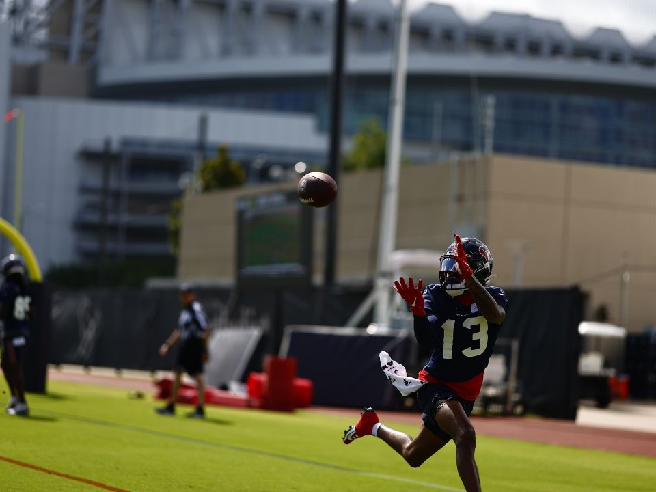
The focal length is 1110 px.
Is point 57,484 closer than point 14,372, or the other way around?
point 57,484

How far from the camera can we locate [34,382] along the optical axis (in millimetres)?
19413

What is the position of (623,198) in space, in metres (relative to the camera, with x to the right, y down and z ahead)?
(8.39, -1.35, 31.47)

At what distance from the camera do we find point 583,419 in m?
21.3

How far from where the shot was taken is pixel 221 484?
9.58 m

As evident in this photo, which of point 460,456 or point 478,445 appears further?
point 478,445

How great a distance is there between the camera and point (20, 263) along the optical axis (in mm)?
15818

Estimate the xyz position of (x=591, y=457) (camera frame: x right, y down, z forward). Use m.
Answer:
(3.31, 2.66, 13.95)

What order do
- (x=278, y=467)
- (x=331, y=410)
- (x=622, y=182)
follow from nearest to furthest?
(x=278, y=467)
(x=331, y=410)
(x=622, y=182)

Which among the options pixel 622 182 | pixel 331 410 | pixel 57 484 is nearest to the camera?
pixel 57 484

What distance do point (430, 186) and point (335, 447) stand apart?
2008 centimetres

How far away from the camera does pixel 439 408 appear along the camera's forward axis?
7.15 metres

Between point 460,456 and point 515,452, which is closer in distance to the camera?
point 460,456

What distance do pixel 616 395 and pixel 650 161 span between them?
4781cm

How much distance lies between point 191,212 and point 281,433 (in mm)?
31197

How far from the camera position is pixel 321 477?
413 inches

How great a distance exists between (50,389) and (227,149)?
36191 millimetres

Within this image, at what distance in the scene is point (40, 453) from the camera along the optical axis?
36.1ft

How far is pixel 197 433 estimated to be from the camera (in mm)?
14346

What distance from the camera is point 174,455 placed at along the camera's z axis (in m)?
11.6

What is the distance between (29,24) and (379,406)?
61.6 metres

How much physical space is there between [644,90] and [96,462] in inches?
2934

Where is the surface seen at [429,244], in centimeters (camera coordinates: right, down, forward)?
(303, -3, 3309)
